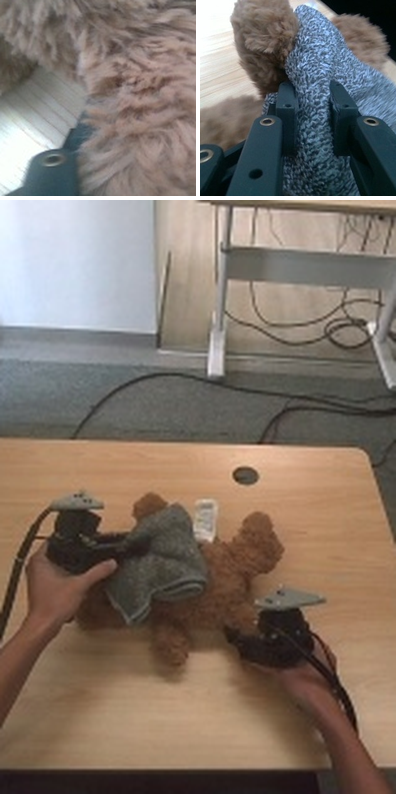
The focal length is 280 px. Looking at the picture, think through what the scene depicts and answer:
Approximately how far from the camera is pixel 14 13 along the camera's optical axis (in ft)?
0.32

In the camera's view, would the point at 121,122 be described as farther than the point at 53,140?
No

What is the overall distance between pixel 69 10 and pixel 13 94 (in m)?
0.08

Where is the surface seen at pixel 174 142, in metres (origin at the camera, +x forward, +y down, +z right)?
(0.067, 0.011, 0.019)

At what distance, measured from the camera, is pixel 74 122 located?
0.12 metres

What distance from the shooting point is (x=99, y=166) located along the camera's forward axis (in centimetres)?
7.1

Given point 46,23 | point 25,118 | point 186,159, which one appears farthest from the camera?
point 25,118

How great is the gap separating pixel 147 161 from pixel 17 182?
6.1cm

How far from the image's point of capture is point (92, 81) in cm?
8.3

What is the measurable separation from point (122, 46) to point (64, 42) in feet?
0.07

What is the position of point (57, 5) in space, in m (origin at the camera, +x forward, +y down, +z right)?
(0.086, -0.027, -0.012)

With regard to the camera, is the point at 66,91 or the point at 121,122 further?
the point at 66,91

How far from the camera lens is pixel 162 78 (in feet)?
0.25

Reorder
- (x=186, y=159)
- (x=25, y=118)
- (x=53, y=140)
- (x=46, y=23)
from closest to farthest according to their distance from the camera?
1. (x=186, y=159)
2. (x=46, y=23)
3. (x=53, y=140)
4. (x=25, y=118)

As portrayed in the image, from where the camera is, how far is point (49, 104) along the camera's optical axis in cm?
13.8

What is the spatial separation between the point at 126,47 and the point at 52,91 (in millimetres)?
69

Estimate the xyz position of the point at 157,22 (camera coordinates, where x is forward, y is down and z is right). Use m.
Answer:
(0.081, -0.022, 0.017)

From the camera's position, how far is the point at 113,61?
82 millimetres

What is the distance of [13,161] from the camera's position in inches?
5.06

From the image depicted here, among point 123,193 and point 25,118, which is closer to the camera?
point 123,193

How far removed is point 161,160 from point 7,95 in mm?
106

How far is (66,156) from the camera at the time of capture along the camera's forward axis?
0.250 feet
